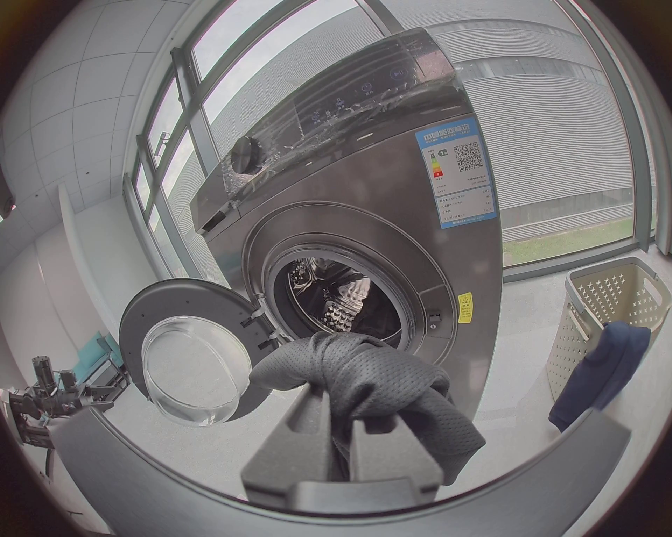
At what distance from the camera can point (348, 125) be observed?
0.170 meters

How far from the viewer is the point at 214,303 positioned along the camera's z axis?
1.202 ft

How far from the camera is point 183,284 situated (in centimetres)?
33.6

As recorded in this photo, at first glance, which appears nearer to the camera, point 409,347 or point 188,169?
point 409,347

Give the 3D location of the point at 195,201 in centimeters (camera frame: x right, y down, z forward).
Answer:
(-34.1, -16.2, 36.0)

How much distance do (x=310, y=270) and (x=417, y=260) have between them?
535mm

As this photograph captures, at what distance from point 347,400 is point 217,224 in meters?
0.428

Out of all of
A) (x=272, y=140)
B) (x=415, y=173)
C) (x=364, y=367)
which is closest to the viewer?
(x=364, y=367)

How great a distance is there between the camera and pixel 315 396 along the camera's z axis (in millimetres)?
69

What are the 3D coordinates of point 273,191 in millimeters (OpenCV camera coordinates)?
(-96, -117, 256)

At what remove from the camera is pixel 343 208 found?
9.18 inches

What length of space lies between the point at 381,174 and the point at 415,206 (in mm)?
53

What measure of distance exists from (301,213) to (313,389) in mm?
238

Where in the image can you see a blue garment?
[602, 370]

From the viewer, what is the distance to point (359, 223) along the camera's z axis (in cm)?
23.7

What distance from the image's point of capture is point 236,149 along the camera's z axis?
0.758 ft

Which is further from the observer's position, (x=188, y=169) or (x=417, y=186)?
(x=188, y=169)

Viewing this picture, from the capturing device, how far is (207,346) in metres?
0.336
